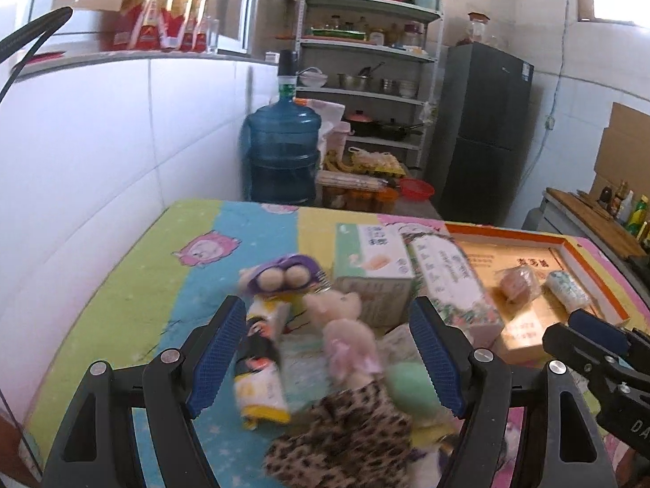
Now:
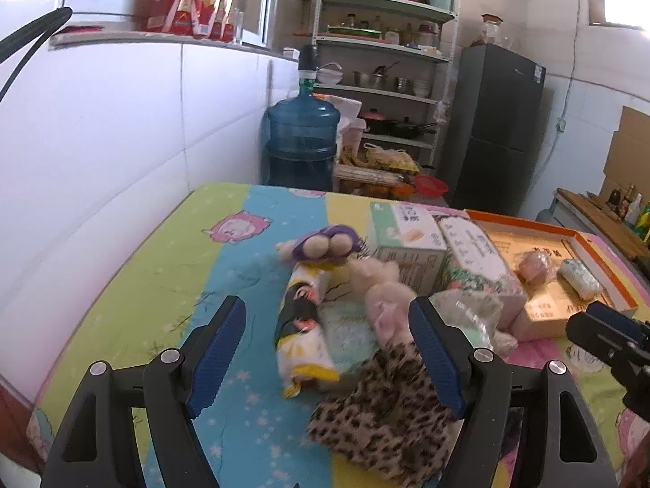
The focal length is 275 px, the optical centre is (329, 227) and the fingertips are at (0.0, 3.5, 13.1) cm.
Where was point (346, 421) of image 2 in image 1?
[298, 460]
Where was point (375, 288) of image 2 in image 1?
[331, 324]
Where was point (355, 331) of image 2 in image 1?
[312, 367]
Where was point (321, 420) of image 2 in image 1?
[275, 457]
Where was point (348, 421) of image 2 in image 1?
[300, 461]
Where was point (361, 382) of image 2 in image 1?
[313, 423]
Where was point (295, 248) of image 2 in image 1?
[252, 280]
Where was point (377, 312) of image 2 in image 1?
[332, 350]
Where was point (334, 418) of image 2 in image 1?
[287, 456]
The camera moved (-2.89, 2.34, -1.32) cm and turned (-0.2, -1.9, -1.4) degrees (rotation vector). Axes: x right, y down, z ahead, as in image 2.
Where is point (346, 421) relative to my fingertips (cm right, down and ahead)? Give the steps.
In image 1: (298, 460)
Lens distortion: too large to triangulate
Depth by eye ~ 13.6 cm
Right of the camera ~ 1.0 cm
Down from the camera ~ 11.8 cm
From the fingertips = (right, down, depth) - fingertips = (1.0, 11.8, 13.6) - (0.0, 3.5, 13.1) = (1.0, 8.3, 0.5) cm
Between the fingers? no
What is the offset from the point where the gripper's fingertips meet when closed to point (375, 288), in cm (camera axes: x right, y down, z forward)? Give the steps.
In image 1: (331, 324)
Lens distortion: small
Without the rotation = (331, 324) rotated by (0.2, 1.9, 1.4) degrees = (338, 323)
Disparity in x = 338 - 375 = -37 px
Pixels from centre = 338 - 329 = 9 px
Depth = (focal length * move right - pixels from centre * move ahead) / disparity = (275 * (-2.89) - 9 * (-1.32)) / (-37) = (-794.75 - (-11.88)) / (-37) = -782.87 / (-37) = 21.2 cm
Right of the camera = (x - centre x) * depth / focal length = (375 - 329) * 21.2 / 275 = 3.5 cm
Down from the camera = (y - centre y) * depth / focal length = (288 - 227) * 21.2 / 275 = 4.7 cm
From the fingertips = (right, down, depth) - fingertips = (3.5, 4.7, 21.2) - (0.0, 3.5, 13.1) = (3.5, 1.2, 8.1) cm
Between the fingers? no
